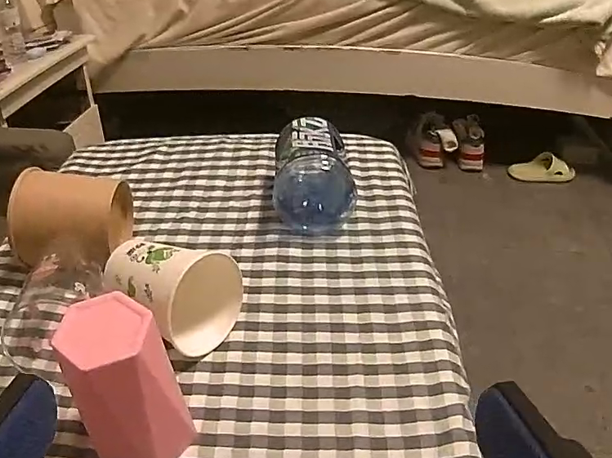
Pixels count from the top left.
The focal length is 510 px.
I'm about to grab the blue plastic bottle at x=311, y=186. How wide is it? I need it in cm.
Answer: roughly 6.4 centimetres
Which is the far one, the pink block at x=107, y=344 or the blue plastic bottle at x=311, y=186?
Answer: The blue plastic bottle is further away.
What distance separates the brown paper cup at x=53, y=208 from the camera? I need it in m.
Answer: 0.366 metres from the camera.
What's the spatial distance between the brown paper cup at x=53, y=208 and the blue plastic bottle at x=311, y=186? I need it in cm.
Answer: ~21.1 centimetres
